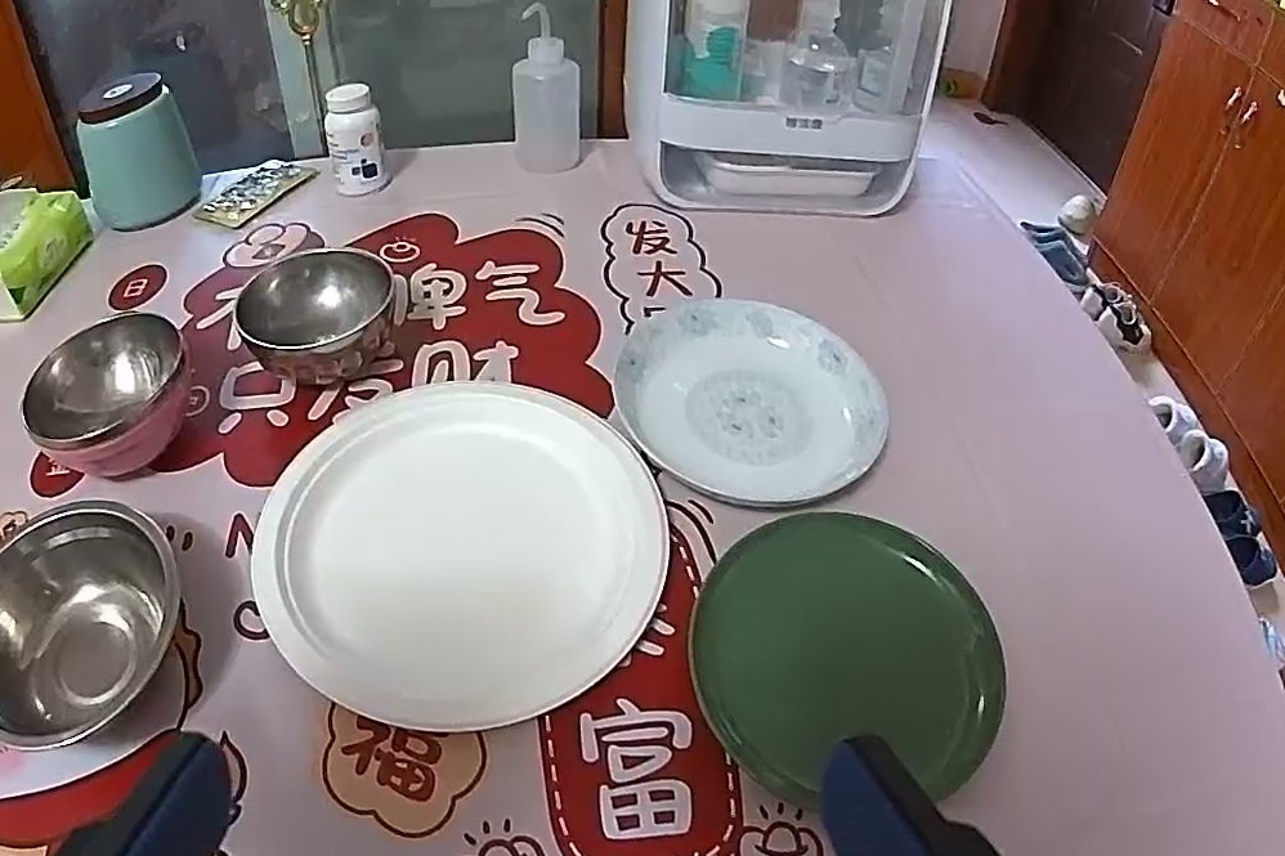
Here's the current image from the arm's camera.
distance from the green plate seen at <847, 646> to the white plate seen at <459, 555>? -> 21.9 cm
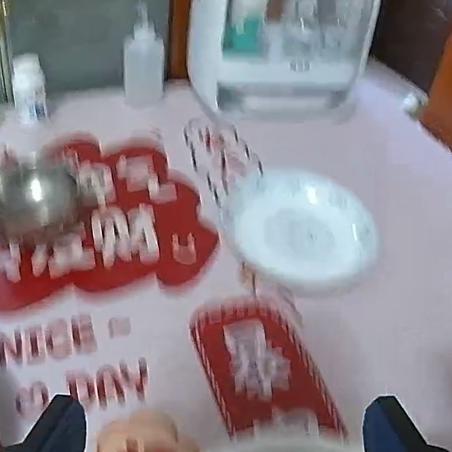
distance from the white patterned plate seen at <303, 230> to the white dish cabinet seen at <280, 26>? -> 32.5 cm
